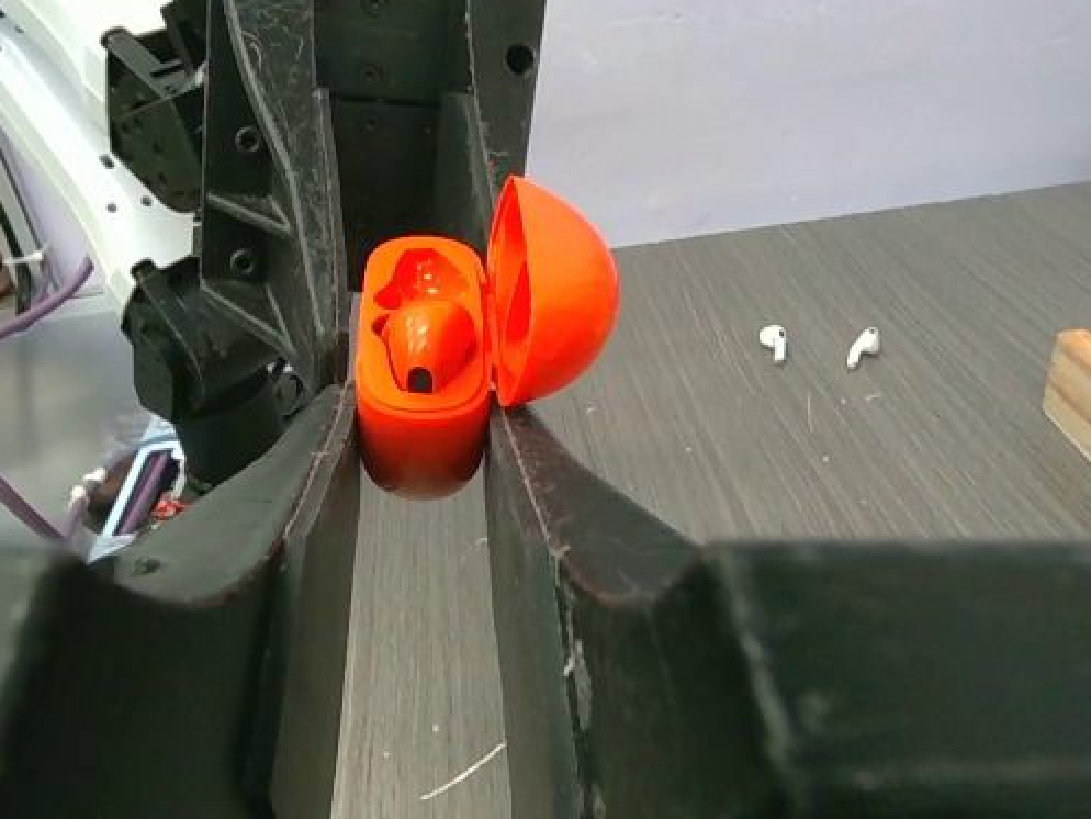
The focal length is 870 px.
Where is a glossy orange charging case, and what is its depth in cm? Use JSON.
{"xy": [459, 330], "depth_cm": 13.1}
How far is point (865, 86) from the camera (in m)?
0.72
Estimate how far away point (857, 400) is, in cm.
50.8
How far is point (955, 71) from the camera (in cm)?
71.8
